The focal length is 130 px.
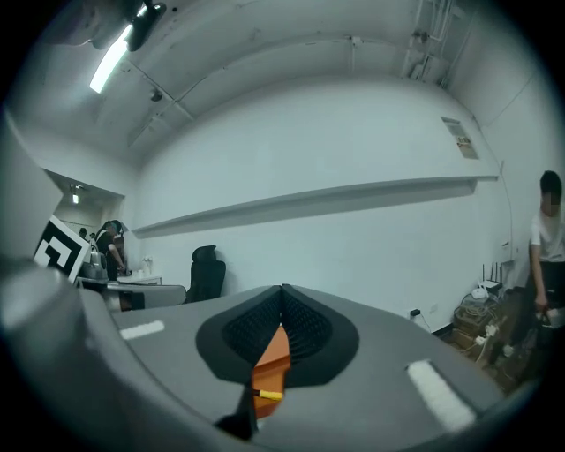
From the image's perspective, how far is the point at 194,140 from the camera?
141.2 cm

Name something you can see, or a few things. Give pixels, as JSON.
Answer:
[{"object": "orange box", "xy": [275, 350]}, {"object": "screwdriver", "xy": [267, 394]}]

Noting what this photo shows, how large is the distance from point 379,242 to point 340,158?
71.4 centimetres

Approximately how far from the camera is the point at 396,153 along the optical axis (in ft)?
2.670

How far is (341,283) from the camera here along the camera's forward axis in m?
0.915

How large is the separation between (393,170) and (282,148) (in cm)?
91.3

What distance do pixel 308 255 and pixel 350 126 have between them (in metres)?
1.158

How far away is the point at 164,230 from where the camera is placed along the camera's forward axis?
1508 mm

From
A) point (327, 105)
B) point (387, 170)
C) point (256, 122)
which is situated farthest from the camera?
point (256, 122)

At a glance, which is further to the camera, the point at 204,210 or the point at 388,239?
the point at 204,210

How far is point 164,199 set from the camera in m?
1.385

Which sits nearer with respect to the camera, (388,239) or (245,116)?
(388,239)

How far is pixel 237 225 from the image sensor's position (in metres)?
1.215

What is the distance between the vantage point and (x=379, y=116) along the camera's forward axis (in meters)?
0.886

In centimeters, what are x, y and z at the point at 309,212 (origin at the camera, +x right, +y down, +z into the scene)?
(21.7, -7.7, 107.4)

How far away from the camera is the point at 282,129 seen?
1091 millimetres

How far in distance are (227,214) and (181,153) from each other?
122.5 cm

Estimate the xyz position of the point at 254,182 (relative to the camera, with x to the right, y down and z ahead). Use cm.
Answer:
(-23.2, -32.6, 106.5)
